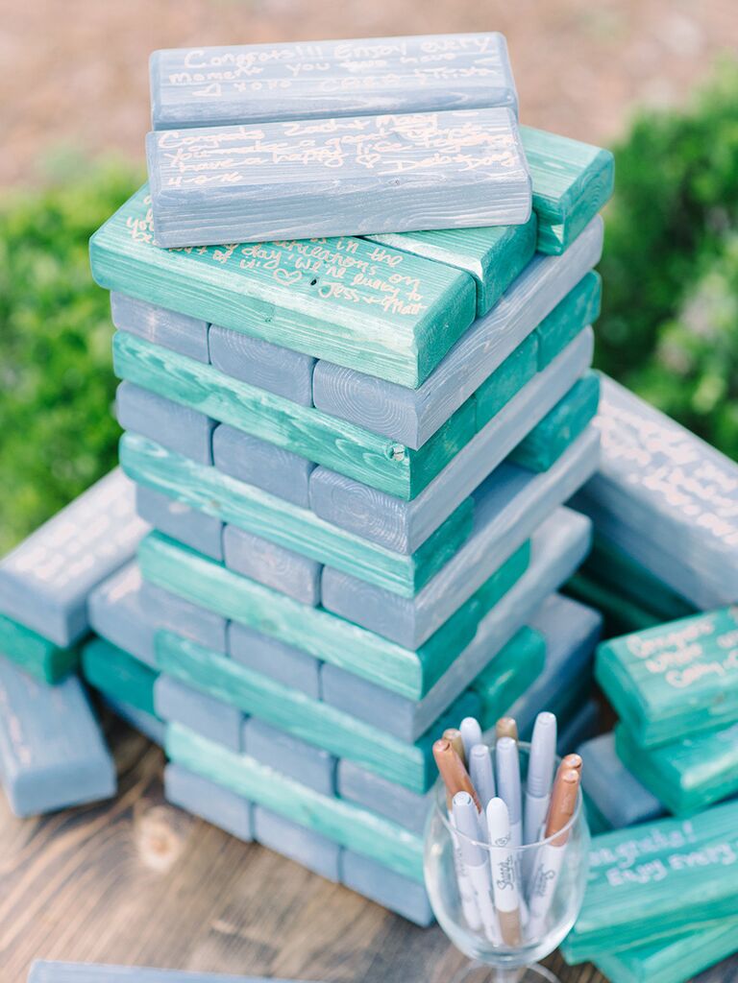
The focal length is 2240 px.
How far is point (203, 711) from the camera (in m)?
1.78
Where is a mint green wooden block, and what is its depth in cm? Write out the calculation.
Pixel: (319, 621)
Opposite edges: (141, 571), (460, 651)
Span in pixels = √((460 - 141)² + (651 - 571)²) = 329 px
Physical span ≈ 24.3 cm
Distance from the camera = focal length · physical span / span in pixels = 2240 · 24.3 / 329 = 165.4 cm
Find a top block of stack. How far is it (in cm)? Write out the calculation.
Pixel: (335, 140)
Opposite edges: (147, 150), (516, 131)
Span in pixels = √((516 - 147)² + (150 - 131)²) = 369 px
Physical span ≈ 25.0 cm
Distance from the camera = focal length · physical span / span in pixels = 2240 · 25.0 / 369 = 151.8 cm
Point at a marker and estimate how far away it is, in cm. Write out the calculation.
Pixel: (453, 788)
Opposite edges: (445, 739), (473, 930)
Span in pixels = √((473 - 445)² + (930 - 739)²) = 193 px
Physical span ≈ 13.2 cm
Distance from the camera = focal length · physical span / span in pixels = 2240 · 13.2 / 193 = 153.2 cm
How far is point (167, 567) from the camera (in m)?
1.71
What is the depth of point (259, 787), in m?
1.78
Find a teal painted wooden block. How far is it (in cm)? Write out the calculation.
Pixel: (299, 293)
Opposite edges: (89, 249), (464, 328)
Span in pixels = √((464 - 89)² + (328 - 249)²) = 383 px
Physical span ≈ 25.3 cm
Distance from the camera = focal length · physical span / span in pixels = 2240 · 25.3 / 383 = 148.0 cm
